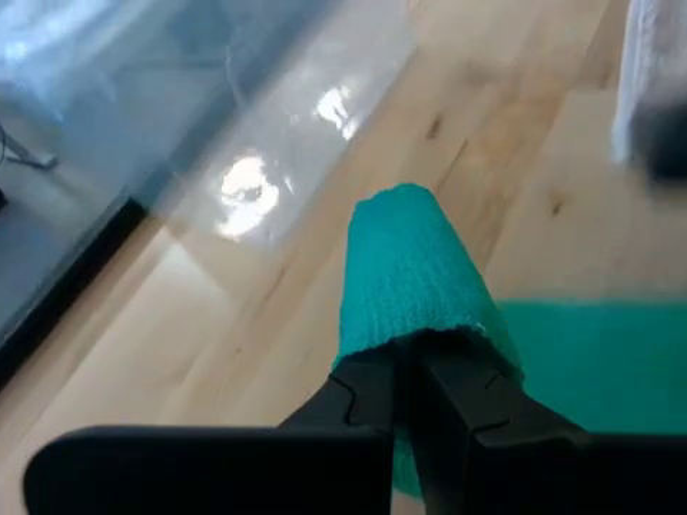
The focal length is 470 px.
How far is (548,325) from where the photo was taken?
0.642ft

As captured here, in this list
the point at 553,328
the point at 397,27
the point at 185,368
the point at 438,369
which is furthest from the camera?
the point at 397,27

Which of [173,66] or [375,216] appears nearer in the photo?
[375,216]

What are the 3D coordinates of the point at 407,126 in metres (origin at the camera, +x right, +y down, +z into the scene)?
(0.043, -0.087, 0.310)

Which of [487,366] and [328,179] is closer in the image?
[487,366]

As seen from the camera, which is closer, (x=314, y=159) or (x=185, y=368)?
(x=185, y=368)

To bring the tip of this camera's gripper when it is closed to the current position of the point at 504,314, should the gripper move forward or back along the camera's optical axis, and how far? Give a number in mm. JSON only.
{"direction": "forward", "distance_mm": 98}

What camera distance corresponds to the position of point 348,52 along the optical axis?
39.5 centimetres

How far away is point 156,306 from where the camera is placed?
306 millimetres

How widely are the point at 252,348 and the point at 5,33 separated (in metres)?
0.192

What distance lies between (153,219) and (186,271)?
0.080 metres

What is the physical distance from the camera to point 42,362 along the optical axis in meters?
0.322

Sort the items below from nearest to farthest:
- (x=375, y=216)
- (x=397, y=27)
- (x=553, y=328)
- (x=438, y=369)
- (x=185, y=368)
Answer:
(x=438, y=369), (x=375, y=216), (x=553, y=328), (x=185, y=368), (x=397, y=27)

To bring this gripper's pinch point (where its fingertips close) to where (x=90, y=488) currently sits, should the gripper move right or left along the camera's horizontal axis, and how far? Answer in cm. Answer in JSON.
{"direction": "left", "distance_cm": 3.1}

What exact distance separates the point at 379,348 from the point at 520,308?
0.457 feet

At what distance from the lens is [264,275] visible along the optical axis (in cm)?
28.2

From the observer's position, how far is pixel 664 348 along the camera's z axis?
17.3 centimetres

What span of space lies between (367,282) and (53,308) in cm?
32.5

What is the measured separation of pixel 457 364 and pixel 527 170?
197mm

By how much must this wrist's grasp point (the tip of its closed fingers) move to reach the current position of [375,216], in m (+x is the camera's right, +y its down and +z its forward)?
(-0.003, -0.031, 0.022)

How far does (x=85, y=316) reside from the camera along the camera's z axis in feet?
1.090

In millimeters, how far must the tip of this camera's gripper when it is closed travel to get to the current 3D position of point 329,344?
130

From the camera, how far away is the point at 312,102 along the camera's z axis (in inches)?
14.64

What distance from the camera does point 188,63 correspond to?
0.685 feet

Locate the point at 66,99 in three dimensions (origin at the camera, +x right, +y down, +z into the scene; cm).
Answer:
(-10.7, -6.1, 17.9)

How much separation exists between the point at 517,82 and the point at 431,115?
5.6cm

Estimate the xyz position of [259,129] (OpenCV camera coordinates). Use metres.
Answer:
(-0.068, -0.105, 0.381)
